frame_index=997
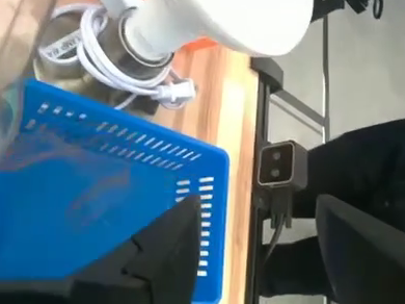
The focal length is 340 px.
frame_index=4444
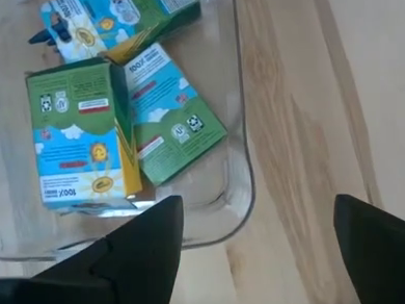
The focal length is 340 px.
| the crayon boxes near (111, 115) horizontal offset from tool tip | left 0.10 metres |
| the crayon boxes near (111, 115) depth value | 0.24 metres |
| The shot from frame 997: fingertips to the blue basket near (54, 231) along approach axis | 0.09 metres |
